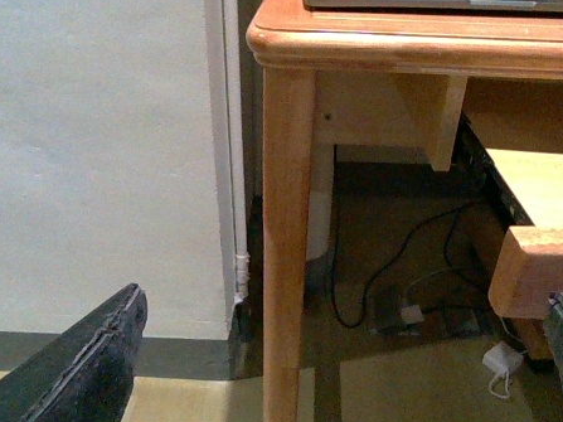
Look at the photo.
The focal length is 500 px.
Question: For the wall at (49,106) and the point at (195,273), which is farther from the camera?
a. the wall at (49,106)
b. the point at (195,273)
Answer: b.

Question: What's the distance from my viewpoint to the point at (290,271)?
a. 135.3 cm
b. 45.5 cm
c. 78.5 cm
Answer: b.

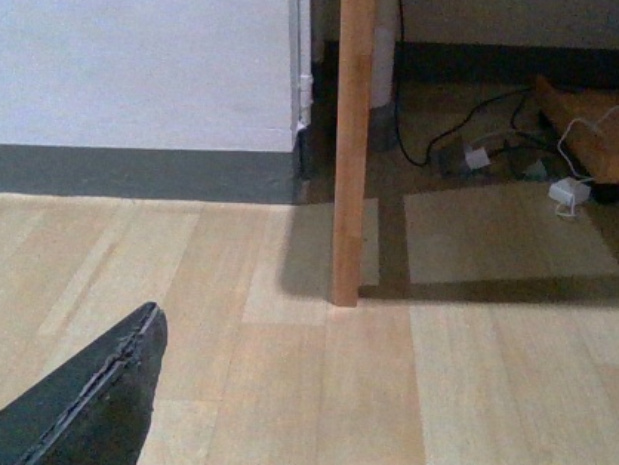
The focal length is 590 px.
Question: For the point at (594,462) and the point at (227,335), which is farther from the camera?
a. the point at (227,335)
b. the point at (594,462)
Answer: a.

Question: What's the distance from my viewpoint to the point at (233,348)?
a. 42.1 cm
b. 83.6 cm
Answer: b.

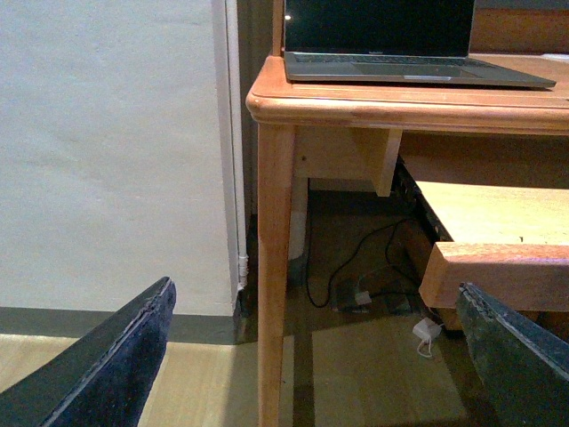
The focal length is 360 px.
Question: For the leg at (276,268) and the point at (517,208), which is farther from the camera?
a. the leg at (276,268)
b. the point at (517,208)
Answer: a.

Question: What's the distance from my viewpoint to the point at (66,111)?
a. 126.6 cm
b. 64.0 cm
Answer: b.

